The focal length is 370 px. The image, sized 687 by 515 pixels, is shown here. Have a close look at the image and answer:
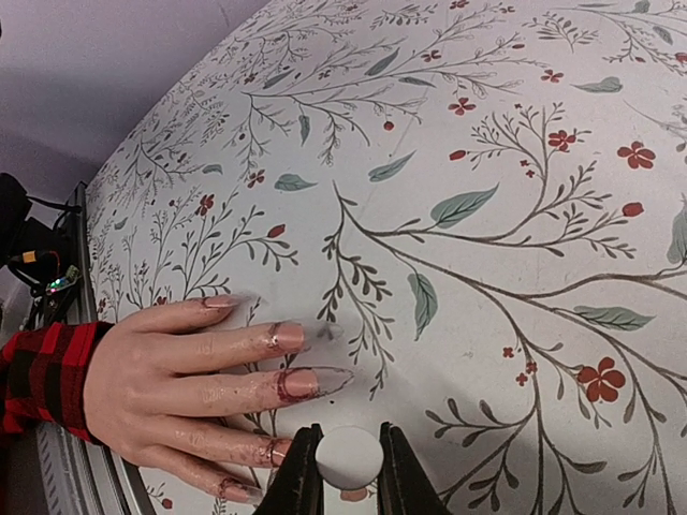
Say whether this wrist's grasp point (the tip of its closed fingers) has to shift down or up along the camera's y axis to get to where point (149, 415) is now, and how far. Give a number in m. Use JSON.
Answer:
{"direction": "down", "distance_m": 0.021}

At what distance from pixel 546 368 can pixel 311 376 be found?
7.8 centimetres

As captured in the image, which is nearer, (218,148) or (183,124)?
(218,148)

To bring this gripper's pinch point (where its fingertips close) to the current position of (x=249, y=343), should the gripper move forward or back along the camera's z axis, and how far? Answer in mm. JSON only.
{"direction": "forward", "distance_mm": 42}

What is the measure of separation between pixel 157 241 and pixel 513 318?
246 millimetres

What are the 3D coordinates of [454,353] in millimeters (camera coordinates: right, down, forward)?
(38, 34, 121)

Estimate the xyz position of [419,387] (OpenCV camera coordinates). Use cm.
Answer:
(2.6, 4.6, 12.0)

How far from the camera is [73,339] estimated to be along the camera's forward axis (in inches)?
6.96

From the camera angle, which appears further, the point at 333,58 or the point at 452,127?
the point at 333,58

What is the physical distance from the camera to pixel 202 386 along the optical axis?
0.437 ft

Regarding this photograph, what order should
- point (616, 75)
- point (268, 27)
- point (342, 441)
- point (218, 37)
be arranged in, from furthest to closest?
1. point (218, 37)
2. point (268, 27)
3. point (616, 75)
4. point (342, 441)

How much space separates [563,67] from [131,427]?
288 mm

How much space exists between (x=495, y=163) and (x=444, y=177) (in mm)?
24

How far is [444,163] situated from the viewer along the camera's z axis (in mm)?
163

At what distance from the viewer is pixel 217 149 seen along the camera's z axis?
10.93 inches

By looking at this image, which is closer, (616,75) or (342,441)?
(342,441)

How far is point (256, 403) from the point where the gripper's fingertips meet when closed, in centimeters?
4.4

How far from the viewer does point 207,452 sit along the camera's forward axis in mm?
128

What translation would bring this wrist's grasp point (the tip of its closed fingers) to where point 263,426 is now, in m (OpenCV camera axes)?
(-0.035, 0.020, 0.046)

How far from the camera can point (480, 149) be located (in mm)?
158

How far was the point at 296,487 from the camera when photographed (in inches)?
2.54

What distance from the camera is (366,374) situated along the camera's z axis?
0.132 m

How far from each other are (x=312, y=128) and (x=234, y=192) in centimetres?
6.6

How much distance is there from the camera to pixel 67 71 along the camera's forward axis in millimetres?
401

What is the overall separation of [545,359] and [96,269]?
35.8cm

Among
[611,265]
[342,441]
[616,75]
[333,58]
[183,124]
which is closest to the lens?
[342,441]

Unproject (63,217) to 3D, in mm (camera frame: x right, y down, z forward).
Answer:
(-414, -55, 428)
